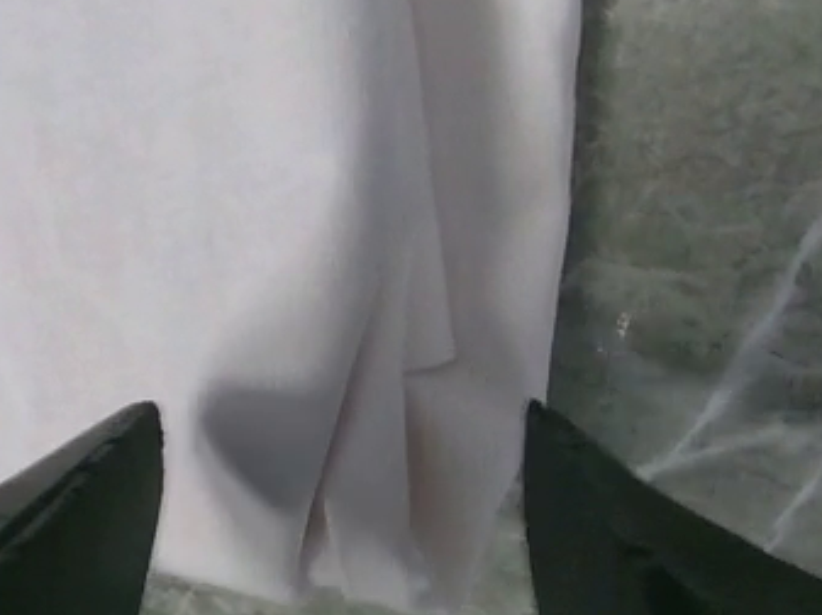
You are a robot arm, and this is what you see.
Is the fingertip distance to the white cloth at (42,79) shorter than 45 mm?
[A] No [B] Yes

A

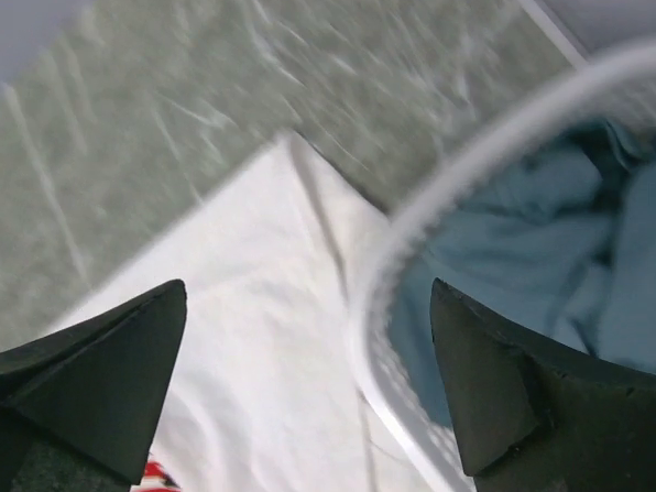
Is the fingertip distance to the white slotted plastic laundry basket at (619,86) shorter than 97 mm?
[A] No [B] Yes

A

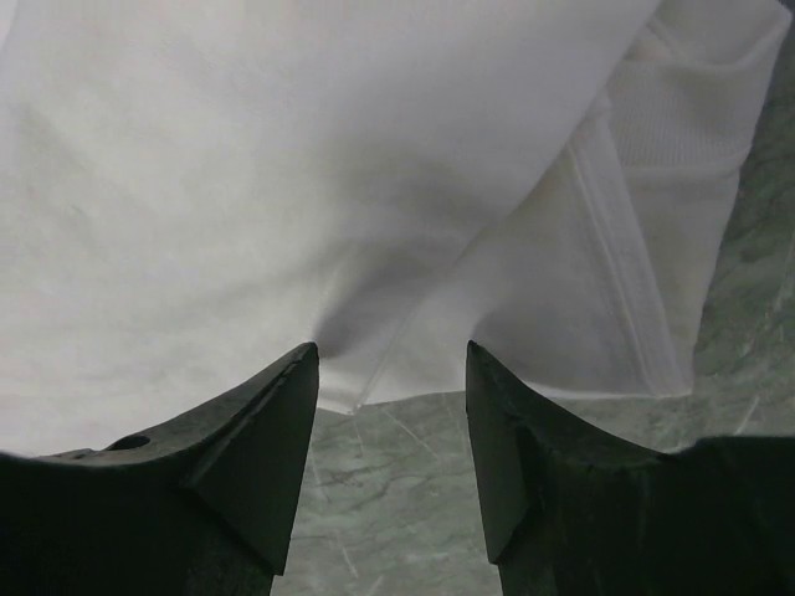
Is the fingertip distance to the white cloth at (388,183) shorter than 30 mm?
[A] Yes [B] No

B

